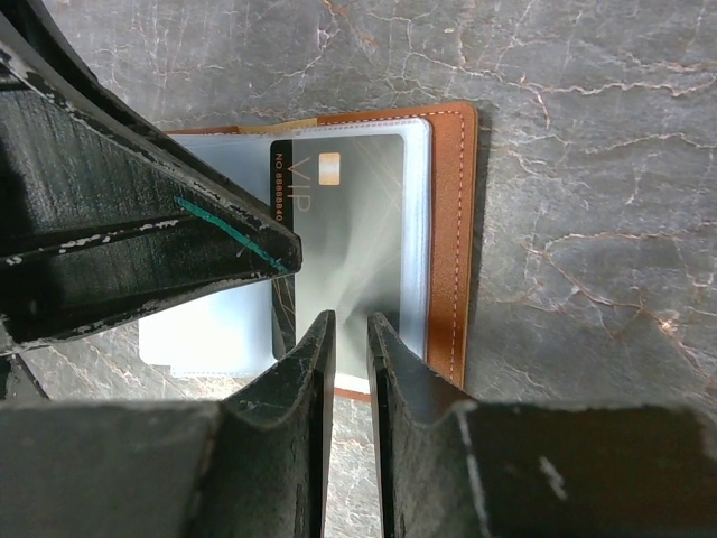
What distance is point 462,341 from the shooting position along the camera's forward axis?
0.14m

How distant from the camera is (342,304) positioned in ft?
0.51

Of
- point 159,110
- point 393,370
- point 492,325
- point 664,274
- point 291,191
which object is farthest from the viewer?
point 159,110

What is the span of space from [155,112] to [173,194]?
12.5cm

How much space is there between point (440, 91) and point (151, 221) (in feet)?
0.32

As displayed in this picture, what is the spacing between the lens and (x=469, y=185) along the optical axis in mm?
133

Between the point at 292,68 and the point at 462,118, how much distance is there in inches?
3.04

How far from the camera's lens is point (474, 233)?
141 mm

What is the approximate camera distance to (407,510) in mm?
65

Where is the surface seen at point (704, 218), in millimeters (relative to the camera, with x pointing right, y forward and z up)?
(88, 110, 13)

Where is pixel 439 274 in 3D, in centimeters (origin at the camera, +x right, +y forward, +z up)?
(2.7, 14.2, -0.1)

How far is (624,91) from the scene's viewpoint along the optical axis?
11.7cm

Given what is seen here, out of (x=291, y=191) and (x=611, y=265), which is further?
(x=291, y=191)

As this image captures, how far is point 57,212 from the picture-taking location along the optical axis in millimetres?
111

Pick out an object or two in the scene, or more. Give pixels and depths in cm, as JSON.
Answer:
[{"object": "pale grey-blue sheet", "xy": [201, 331], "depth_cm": 17.9}, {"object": "dark grey credit card", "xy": [359, 213], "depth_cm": 14.9}]

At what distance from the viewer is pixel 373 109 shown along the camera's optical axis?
0.16m

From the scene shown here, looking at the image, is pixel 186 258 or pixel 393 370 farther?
pixel 186 258

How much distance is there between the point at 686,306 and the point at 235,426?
0.402 ft
